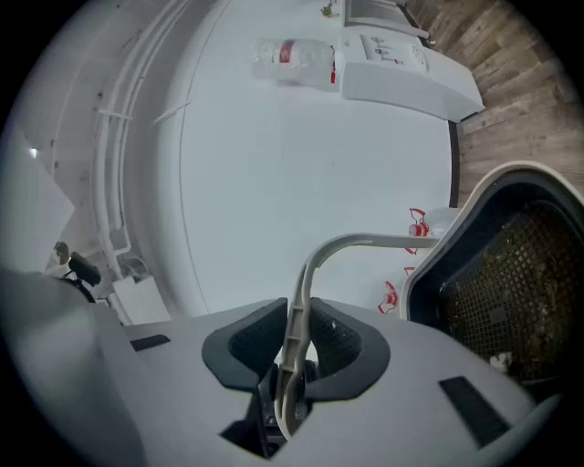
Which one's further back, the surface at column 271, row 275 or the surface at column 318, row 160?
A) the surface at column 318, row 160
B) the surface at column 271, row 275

B

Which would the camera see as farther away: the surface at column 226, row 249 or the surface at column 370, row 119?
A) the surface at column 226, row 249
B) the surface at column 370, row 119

A

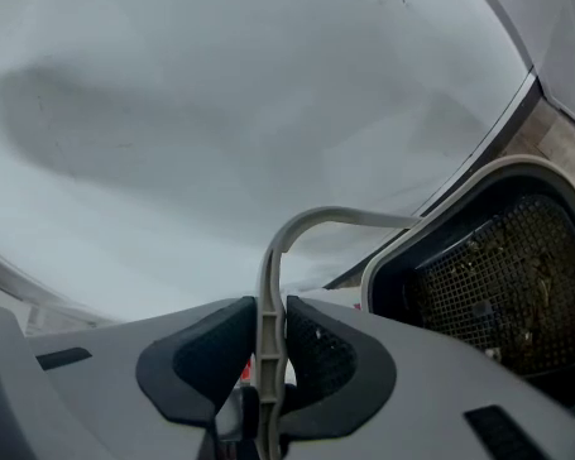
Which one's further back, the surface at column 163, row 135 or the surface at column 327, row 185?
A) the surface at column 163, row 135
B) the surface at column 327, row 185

B

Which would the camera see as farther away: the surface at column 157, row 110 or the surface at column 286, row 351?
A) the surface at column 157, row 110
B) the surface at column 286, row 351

A

